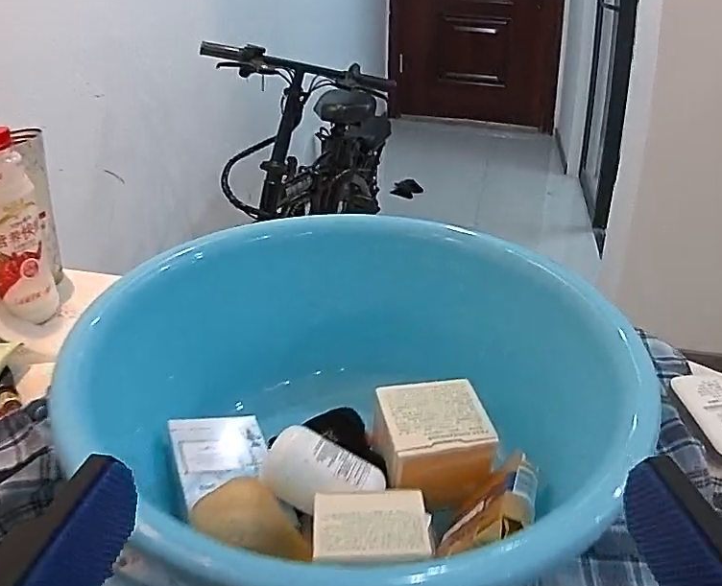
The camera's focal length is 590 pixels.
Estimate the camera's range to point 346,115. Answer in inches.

~69.0 in

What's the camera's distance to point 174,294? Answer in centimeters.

~36.0 cm

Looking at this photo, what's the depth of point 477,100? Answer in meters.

~3.871 m

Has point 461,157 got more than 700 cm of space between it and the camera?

No

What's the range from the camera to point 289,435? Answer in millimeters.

~295 mm

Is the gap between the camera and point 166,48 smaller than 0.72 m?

No

